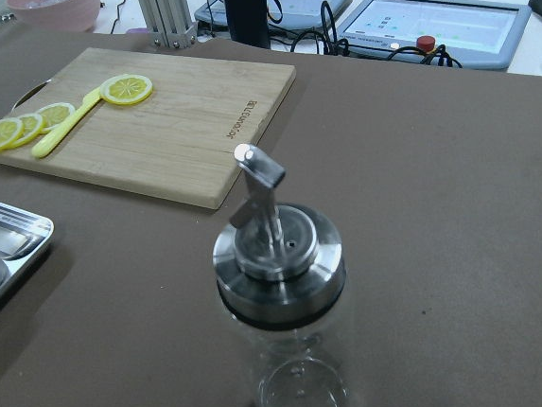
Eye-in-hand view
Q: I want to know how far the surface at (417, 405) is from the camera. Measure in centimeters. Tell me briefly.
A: Seen from the camera, the surface at (417, 405) lies at a depth of 28.0 cm.
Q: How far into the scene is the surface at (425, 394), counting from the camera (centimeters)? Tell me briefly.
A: The distance between the lens and the surface at (425, 394) is 28.4 cm.
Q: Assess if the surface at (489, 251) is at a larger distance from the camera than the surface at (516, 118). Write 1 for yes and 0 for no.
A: 0
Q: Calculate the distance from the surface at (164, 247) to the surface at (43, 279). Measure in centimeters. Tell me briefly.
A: The distance separating the surface at (164, 247) and the surface at (43, 279) is roughly 10.7 cm.
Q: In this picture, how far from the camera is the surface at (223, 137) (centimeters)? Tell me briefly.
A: The range from the camera to the surface at (223, 137) is 46.5 cm.
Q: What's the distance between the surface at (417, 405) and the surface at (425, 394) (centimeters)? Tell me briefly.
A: Taking depth into account, the surface at (417, 405) and the surface at (425, 394) are 0.9 cm apart.
